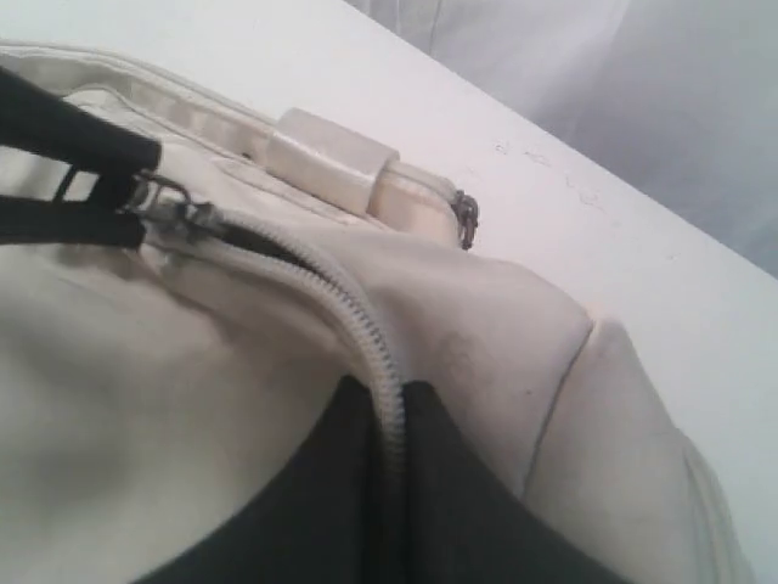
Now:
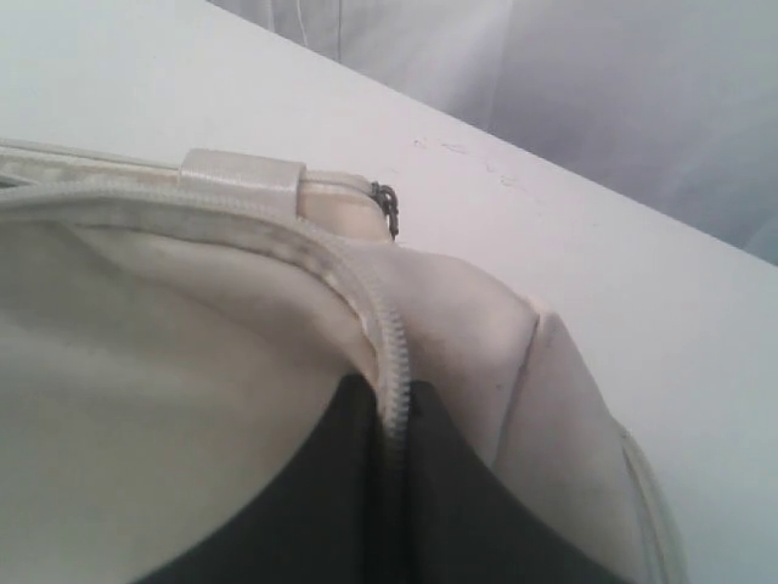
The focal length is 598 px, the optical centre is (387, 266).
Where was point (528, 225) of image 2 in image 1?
[601, 247]
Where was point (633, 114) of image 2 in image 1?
[727, 150]
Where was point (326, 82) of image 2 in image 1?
[416, 73]
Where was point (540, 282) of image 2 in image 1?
[606, 307]
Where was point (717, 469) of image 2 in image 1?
[764, 526]
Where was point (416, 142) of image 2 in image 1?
[498, 147]
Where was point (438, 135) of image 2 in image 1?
[521, 142]
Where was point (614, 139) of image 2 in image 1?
[701, 172]
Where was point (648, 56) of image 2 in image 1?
[754, 92]
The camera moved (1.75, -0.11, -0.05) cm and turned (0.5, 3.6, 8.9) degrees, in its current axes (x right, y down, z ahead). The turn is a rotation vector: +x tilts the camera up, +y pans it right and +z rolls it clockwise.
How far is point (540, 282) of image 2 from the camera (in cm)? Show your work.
Same point in image 1: (606, 307)
Lens distortion: small
Corrected for the turn = (606, 307) rotated by (-0.5, -3.6, -8.9) degrees = (568, 281)
Disparity in x = 568 - 540 = 28 px
Pixels from centre = 568 - 387 = 181 px
Depth = (focal length * move right - pixels from centre * move ahead) / disparity = (598 * 1.75 - 181 * (-0.05)) / 28 = (1046.5 - (-9.05)) / 28 = 1055.55 / 28 = 37.7 cm
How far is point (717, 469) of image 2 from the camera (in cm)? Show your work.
Same point in image 1: (764, 526)
Lens distortion: small
Corrected for the turn = (764, 526) rotated by (-0.5, -3.6, -8.9) degrees = (749, 466)
Disparity in x = 749 - 717 = 32 px
Pixels from centre = 749 - 387 = 362 px
Depth = (focal length * move right - pixels from centre * move ahead) / disparity = (598 * 1.75 - 362 * (-0.05)) / 32 = (1046.5 - (-18.1)) / 32 = 1064.6 / 32 = 33.3 cm
